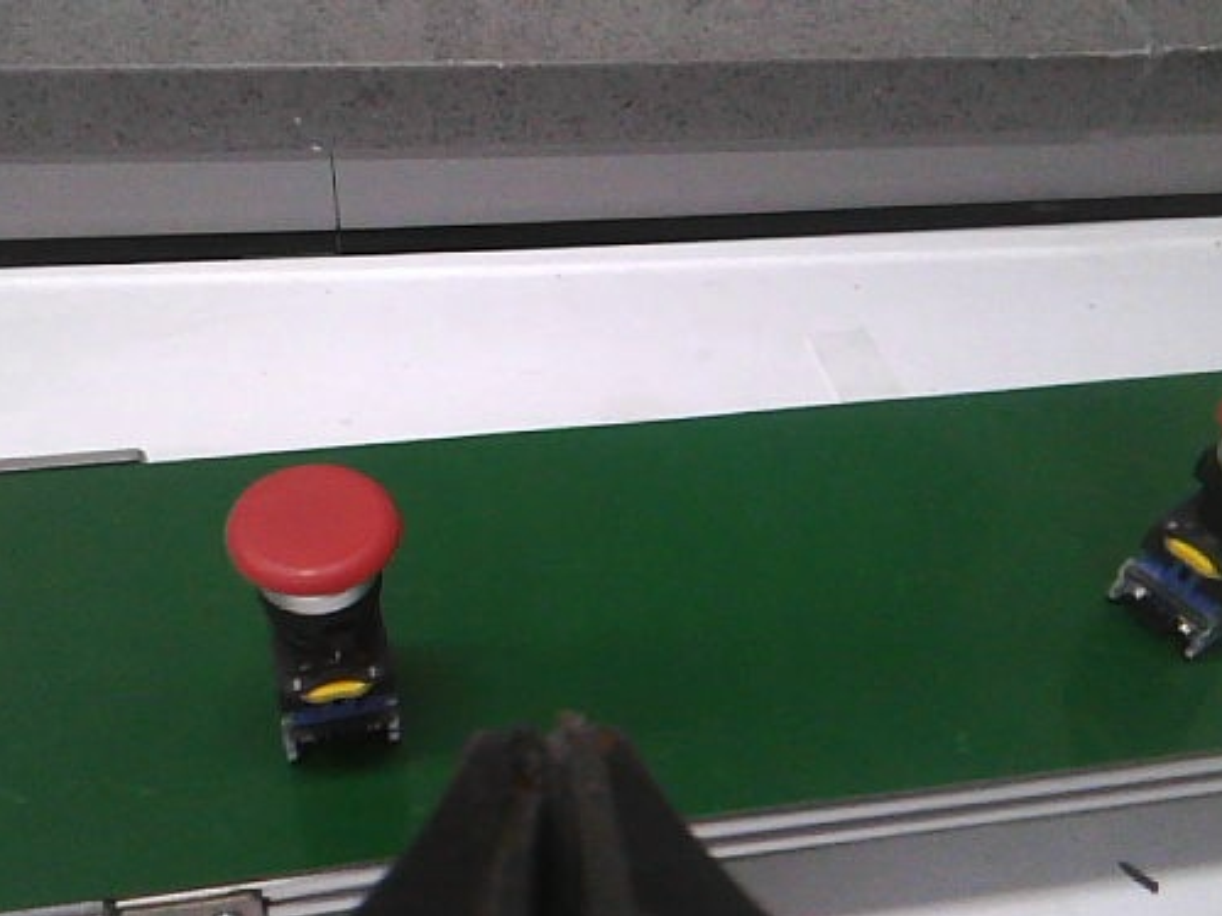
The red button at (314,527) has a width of 3.8cm.
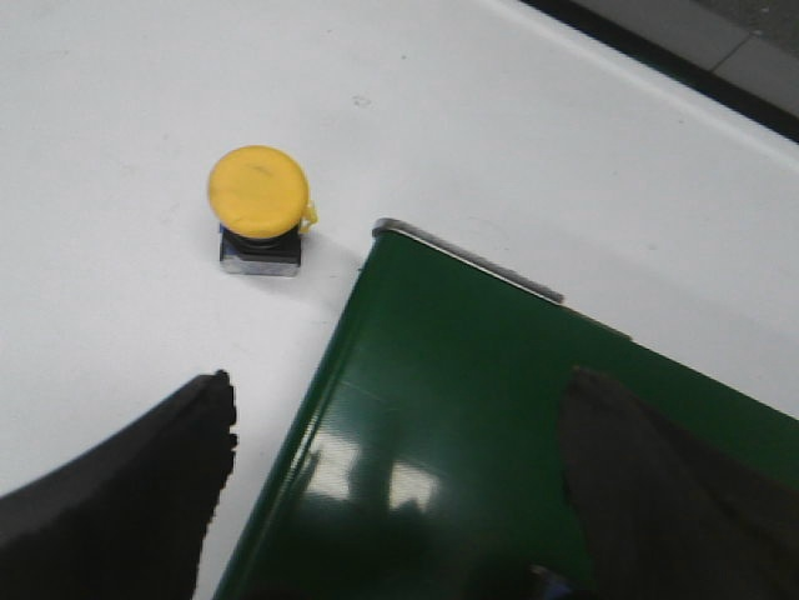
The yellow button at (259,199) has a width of 3.7cm.
